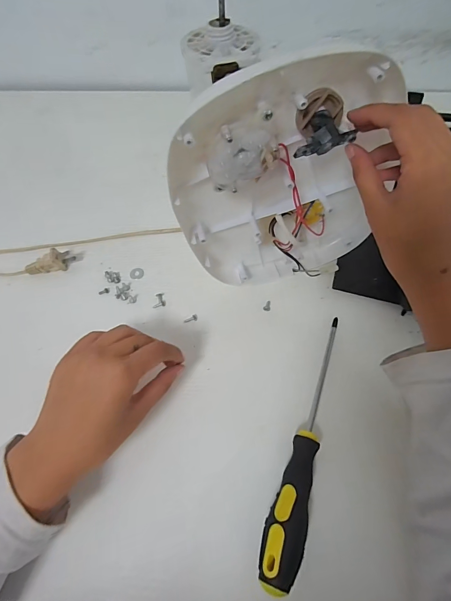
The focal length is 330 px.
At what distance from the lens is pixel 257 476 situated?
0.300 metres

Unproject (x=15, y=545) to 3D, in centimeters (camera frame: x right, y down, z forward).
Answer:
(-13.5, 15.7, 23.2)

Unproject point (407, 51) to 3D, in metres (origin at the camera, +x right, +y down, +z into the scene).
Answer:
(0.303, -0.416, 0.517)

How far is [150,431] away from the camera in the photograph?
31.8cm

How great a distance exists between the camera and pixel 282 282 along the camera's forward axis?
0.380m

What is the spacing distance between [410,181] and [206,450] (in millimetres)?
273

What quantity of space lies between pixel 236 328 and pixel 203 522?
0.172 metres

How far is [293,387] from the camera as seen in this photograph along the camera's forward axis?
32.1 cm

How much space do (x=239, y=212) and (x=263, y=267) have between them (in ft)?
0.301

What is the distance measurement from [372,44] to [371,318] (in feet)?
1.584

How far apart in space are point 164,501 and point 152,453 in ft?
0.129

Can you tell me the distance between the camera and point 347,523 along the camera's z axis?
283 mm

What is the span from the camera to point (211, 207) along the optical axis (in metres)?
0.300

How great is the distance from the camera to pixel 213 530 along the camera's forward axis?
29.5cm

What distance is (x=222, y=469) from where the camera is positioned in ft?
1.013

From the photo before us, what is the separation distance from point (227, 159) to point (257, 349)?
193mm

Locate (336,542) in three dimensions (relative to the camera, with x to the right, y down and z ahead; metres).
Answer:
(0.090, 0.195, 0.281)

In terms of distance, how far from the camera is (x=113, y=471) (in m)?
0.304

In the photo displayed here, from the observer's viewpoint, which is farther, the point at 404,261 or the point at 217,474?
the point at 217,474

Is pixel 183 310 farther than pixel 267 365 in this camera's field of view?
Yes

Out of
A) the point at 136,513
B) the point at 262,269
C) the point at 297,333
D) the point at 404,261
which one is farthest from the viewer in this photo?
the point at 262,269

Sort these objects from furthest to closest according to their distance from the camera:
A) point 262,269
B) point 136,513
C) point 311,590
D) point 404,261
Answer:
1. point 262,269
2. point 136,513
3. point 311,590
4. point 404,261
